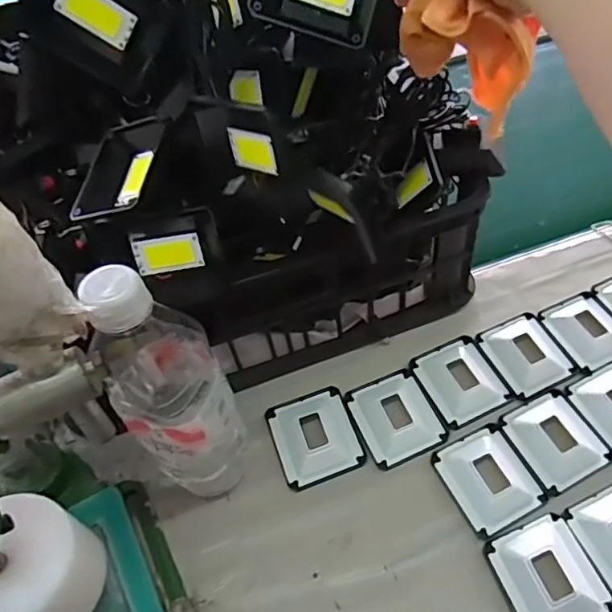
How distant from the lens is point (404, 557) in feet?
1.385

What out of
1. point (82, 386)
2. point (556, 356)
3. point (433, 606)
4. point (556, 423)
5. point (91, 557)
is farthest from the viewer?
point (556, 356)

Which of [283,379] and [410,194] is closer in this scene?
[410,194]

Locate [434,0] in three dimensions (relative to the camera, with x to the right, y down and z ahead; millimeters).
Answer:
(73, -171, 321)

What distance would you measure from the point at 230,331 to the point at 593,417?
320mm

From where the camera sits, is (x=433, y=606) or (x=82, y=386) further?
(x=433, y=606)

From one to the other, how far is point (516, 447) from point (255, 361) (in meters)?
0.243

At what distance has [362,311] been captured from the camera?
53.8 centimetres

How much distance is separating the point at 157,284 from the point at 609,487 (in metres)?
0.384

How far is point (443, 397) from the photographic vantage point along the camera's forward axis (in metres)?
0.496

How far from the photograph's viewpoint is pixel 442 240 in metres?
0.486

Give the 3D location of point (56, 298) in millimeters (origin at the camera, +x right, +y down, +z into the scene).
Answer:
(-106, -3, 270)

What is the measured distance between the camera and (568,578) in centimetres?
37.7

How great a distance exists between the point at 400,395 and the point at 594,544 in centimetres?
19.5

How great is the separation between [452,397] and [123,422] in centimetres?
26.6

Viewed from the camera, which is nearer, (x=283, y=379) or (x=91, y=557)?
(x=91, y=557)

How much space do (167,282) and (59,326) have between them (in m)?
0.157

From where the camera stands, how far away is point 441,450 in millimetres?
468

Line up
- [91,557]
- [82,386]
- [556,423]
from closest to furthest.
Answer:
[82,386] → [91,557] → [556,423]

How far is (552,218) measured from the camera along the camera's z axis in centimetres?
62.7

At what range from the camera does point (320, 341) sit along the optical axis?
53.9cm

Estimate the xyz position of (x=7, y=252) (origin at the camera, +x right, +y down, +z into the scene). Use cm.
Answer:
(-11.3, -2.0, 24.4)

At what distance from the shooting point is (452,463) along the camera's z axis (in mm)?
450
